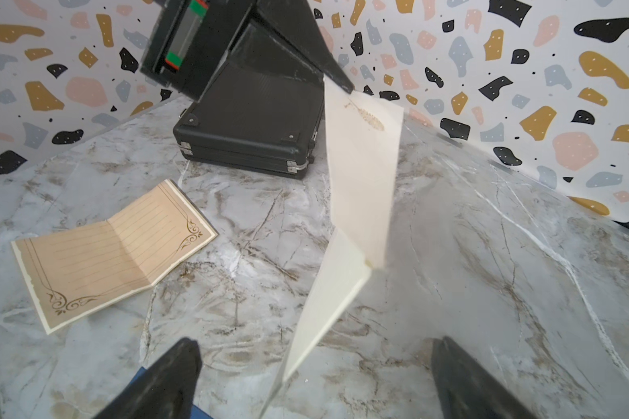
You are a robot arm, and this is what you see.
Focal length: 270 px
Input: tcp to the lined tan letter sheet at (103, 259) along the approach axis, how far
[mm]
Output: 198 mm forward.
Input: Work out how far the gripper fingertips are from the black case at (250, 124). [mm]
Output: I estimate 368 mm.
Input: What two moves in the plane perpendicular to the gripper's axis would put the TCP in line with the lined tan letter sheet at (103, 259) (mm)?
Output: You'd move 262 mm to the left and 122 mm down.
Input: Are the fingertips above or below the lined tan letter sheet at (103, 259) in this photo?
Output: The fingertips appear below the lined tan letter sheet at (103, 259) in the photo.
